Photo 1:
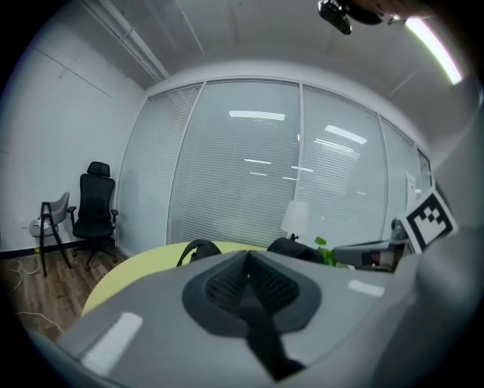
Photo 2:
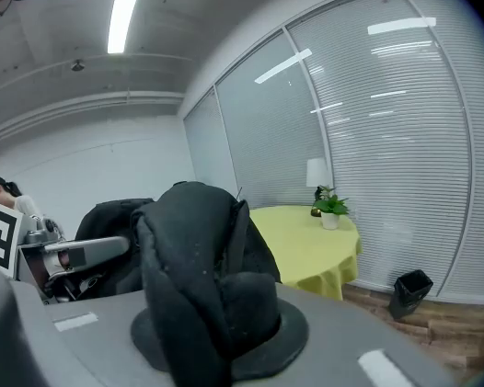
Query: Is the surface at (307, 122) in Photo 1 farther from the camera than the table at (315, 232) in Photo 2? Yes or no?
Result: Yes
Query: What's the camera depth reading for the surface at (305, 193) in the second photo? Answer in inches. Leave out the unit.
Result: 49.4
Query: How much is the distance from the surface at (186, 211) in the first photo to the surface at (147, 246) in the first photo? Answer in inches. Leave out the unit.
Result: 28.8
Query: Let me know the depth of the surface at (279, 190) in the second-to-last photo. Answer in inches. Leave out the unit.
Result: 34.7
